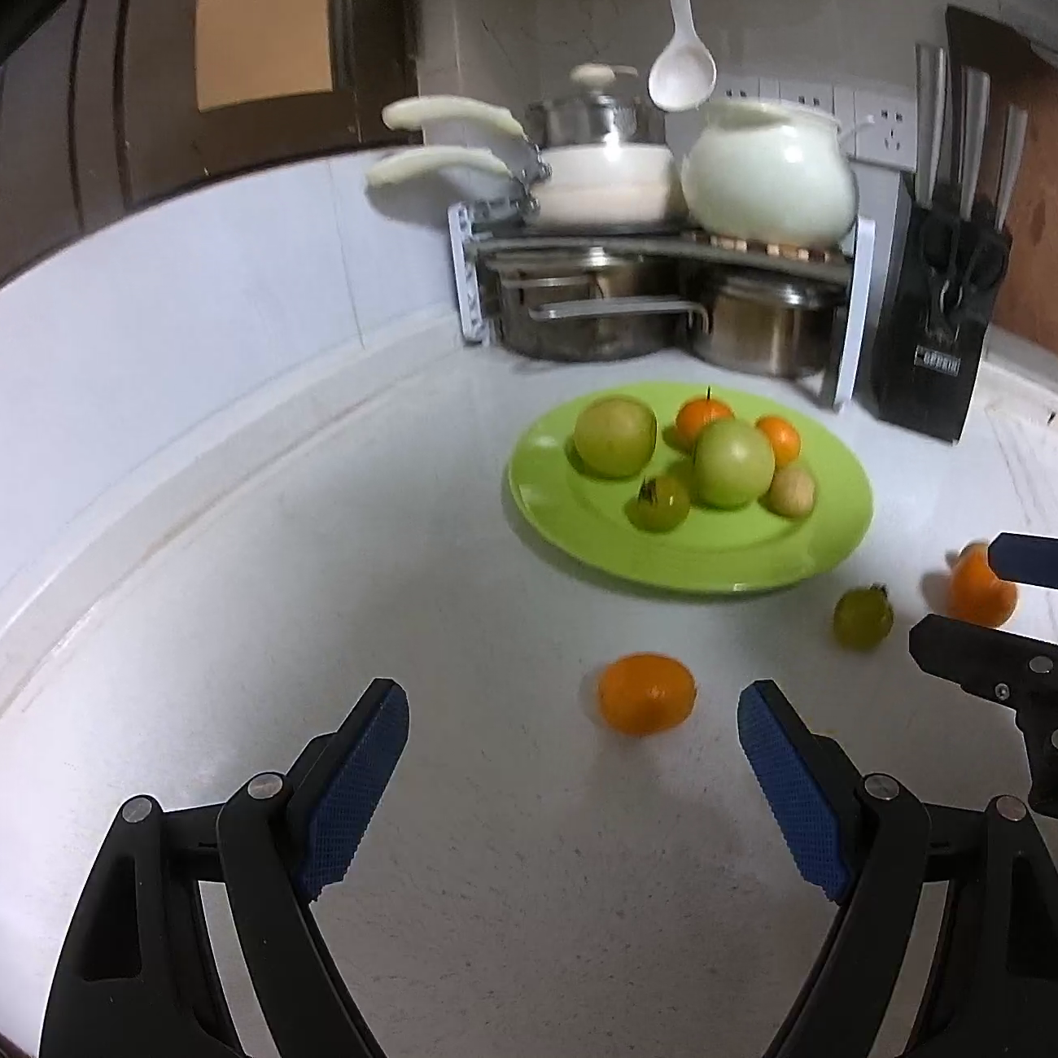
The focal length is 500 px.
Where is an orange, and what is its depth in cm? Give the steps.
Location: (646, 692)
Opposite edges: (595, 695), (697, 695)
Size in pixels = 697 - 595 = 102 px
Physical size ≈ 3.7 cm
Distance = focal length · physical size / size in pixels = 500 · 3.7 / 102 = 18.1 cm
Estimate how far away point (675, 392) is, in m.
0.362
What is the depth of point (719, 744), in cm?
17.4
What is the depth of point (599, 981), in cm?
11.2
